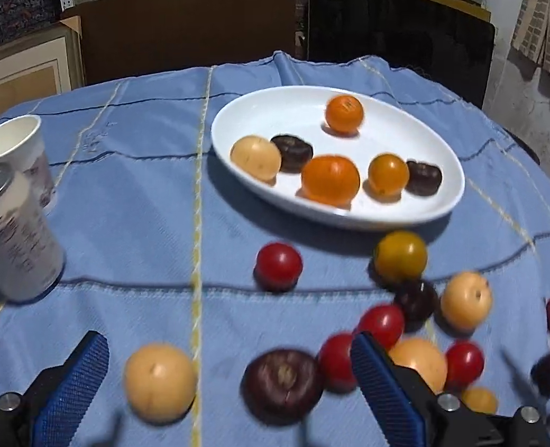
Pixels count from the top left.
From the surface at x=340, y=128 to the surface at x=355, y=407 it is 29.6 centimeters.
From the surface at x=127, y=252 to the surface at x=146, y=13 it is 113.7 centimeters.
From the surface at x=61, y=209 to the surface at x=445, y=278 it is 33.7 centimeters.
